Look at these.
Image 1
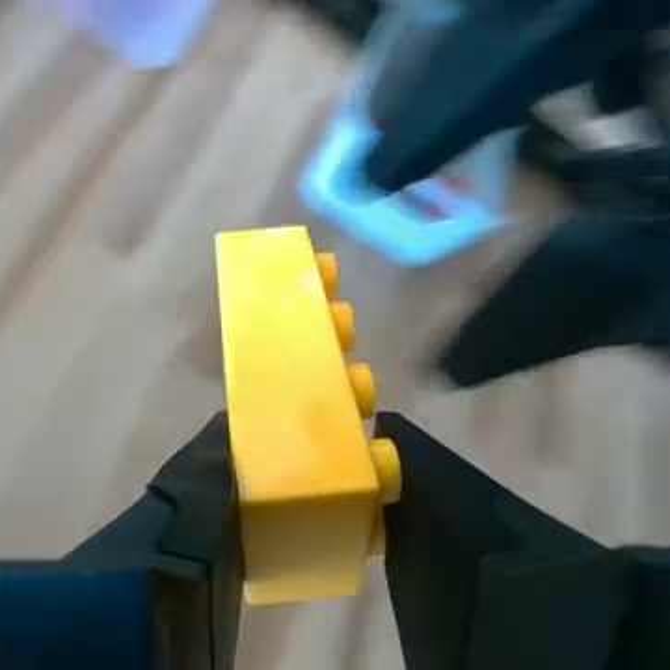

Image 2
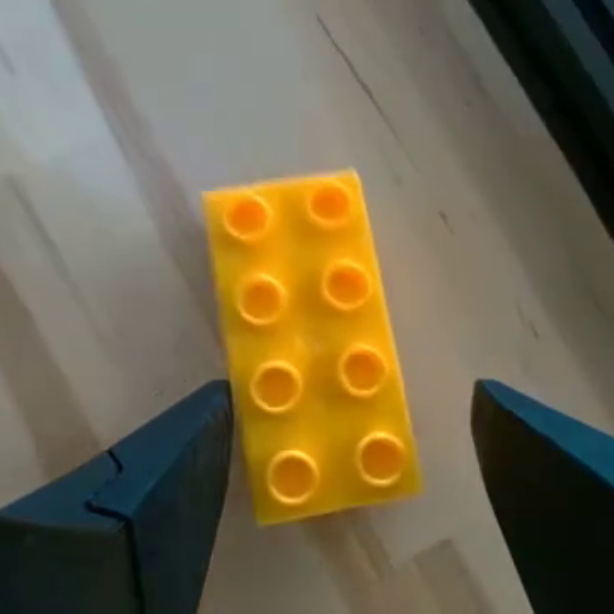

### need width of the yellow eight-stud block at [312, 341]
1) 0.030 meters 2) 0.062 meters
1

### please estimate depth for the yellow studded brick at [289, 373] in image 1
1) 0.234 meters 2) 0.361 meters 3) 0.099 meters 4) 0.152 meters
3

